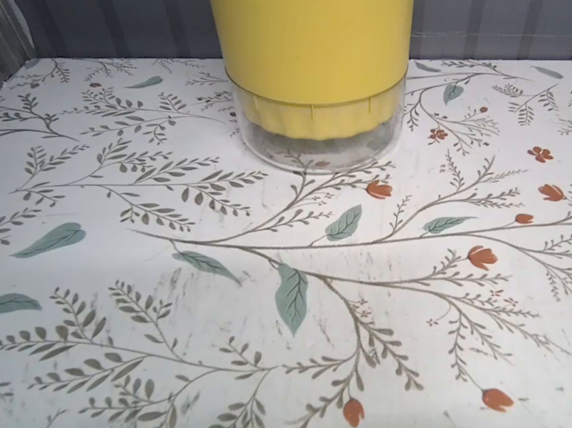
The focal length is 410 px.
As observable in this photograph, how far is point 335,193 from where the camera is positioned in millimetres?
247

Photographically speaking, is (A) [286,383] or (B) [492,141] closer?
(A) [286,383]

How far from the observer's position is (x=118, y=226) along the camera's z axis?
9.79 inches

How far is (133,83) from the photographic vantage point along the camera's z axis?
37.3 centimetres

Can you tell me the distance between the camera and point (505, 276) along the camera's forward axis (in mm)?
186

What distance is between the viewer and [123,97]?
35.6cm

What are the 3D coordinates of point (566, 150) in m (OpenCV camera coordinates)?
(0.192, -0.042, 0.255)

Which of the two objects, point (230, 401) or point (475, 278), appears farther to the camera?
point (475, 278)

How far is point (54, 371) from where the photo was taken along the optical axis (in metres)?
0.186

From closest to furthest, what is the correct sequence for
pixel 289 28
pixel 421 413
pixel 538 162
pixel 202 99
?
pixel 421 413, pixel 289 28, pixel 538 162, pixel 202 99

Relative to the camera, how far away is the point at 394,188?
9.64 inches

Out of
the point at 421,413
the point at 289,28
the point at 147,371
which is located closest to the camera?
the point at 421,413

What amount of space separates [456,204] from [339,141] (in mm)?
76

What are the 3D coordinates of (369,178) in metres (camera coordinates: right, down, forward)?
(0.053, -0.020, 0.255)

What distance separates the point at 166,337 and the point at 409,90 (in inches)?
9.91

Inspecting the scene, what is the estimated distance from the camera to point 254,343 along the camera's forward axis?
181 mm

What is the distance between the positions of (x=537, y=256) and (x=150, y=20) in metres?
0.391

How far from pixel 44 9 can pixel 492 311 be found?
0.456 m

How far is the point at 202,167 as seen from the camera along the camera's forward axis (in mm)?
279

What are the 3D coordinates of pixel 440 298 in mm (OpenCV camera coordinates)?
(73, 37, 182)

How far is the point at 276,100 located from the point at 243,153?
0.205 ft
